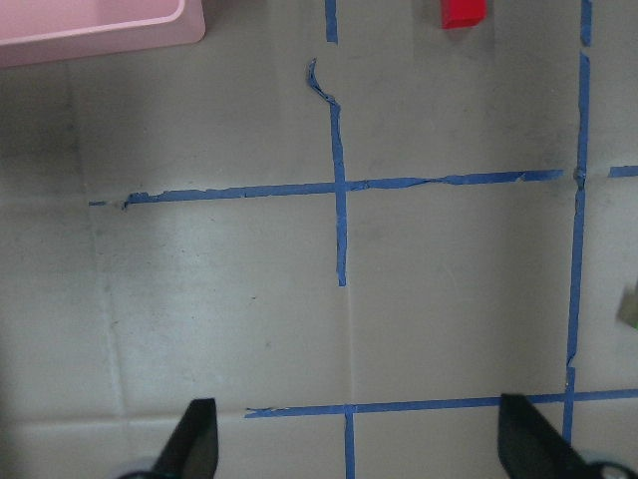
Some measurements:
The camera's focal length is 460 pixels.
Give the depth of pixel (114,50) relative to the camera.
41.8 cm

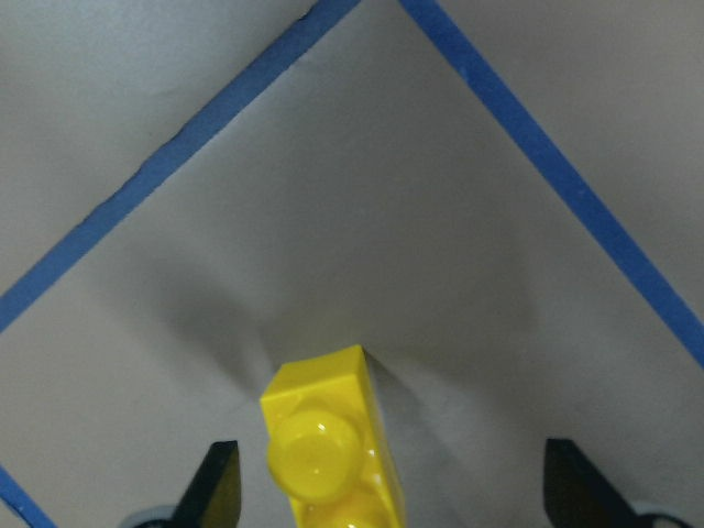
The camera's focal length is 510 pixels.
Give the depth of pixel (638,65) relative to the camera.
17.5 cm

